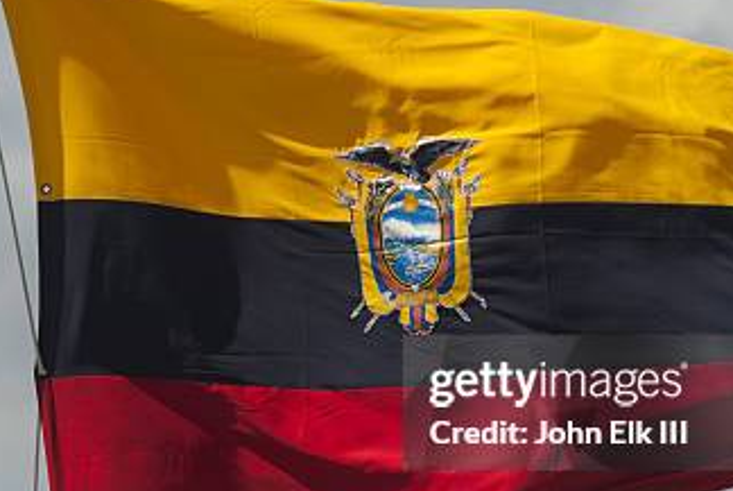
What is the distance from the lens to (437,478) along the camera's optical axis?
74.7 ft

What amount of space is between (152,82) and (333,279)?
2.32 metres

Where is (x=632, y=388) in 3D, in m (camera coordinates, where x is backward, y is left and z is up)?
(-23.29, -2.35, -1.26)

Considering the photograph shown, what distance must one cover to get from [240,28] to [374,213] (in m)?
1.97

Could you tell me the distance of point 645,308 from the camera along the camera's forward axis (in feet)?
76.6

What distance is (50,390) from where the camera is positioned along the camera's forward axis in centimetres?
2156

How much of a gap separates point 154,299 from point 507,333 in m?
3.23

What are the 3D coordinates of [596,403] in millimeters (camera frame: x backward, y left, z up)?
(-23205, -2026, -1398)

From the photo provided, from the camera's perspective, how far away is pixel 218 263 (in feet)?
72.9

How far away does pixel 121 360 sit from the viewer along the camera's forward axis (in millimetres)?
21677

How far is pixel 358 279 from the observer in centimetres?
2267

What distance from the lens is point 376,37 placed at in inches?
896

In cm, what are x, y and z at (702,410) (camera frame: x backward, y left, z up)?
(-2369, -302, -149)

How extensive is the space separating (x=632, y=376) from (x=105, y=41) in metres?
5.57

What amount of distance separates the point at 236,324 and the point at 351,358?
109 centimetres

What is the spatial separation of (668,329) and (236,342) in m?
3.97

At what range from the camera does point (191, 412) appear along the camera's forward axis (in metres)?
21.9

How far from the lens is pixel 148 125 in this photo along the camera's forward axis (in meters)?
22.1
